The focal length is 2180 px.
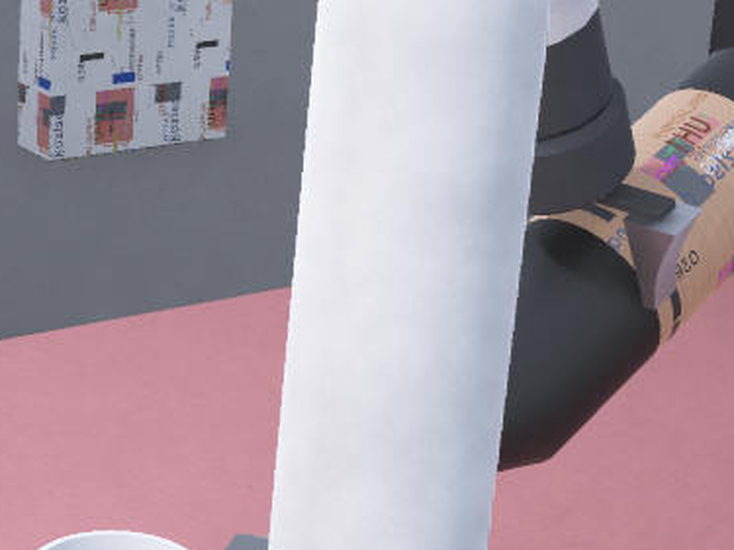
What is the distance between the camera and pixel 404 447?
2.118 feet

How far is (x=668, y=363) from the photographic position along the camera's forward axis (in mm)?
1556

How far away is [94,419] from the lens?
138.5 cm

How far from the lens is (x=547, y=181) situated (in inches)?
38.67
